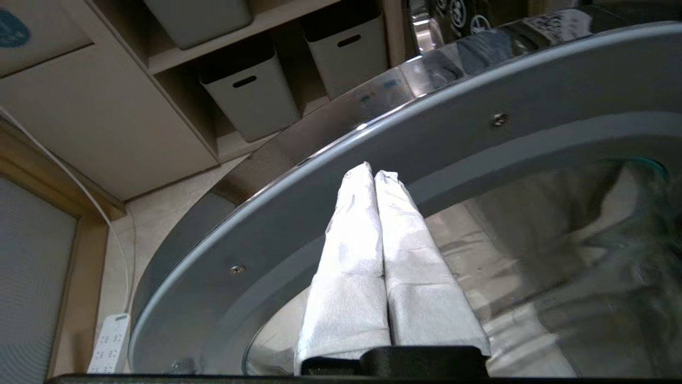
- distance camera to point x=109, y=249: 119.1 centimetres
